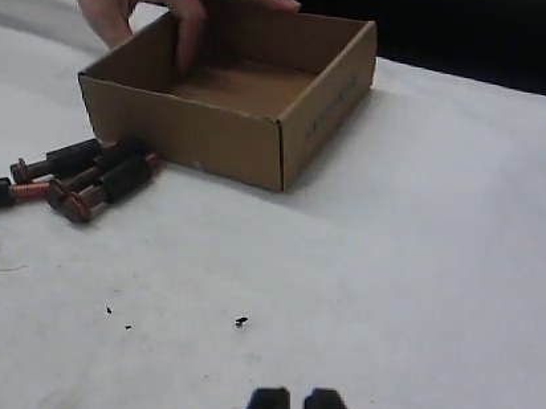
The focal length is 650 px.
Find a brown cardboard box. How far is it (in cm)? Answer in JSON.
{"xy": [276, 81], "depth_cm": 52.0}
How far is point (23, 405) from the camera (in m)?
0.312
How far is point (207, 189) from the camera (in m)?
0.428
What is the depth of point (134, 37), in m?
0.473
